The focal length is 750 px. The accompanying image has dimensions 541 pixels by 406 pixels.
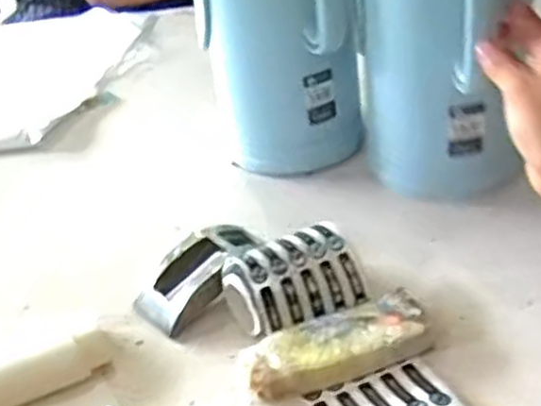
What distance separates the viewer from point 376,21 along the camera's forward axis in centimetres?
67.1

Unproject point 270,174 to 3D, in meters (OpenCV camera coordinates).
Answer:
(0.000, -0.030, 0.787)

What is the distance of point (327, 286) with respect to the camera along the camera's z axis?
1.987 ft

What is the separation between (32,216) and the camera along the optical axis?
79.0cm

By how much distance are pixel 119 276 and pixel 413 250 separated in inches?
10.63

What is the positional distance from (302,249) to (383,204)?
0.490ft

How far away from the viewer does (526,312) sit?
0.604m

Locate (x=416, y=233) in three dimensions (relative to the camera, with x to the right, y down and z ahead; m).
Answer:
(0.133, 0.028, 0.684)

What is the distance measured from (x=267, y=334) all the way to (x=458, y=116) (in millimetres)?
261

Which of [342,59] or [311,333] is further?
[342,59]

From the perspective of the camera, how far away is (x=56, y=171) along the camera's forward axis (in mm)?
855

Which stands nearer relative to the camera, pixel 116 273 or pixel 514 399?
pixel 514 399

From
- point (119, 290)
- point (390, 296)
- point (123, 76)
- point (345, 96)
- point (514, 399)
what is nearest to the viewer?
point (514, 399)

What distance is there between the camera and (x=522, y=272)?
0.634 m

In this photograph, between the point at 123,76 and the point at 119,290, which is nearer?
the point at 119,290

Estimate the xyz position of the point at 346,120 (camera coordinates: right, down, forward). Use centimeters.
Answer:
(8.0, -8.6, 78.9)

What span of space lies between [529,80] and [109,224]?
0.432m

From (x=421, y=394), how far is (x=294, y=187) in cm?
28.7

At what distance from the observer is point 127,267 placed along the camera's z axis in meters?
0.704

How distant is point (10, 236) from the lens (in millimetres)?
766

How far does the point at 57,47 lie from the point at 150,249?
0.477 meters

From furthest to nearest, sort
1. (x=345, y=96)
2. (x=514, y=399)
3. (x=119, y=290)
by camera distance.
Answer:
(x=345, y=96) > (x=119, y=290) > (x=514, y=399)

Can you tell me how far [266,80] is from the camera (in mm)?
754
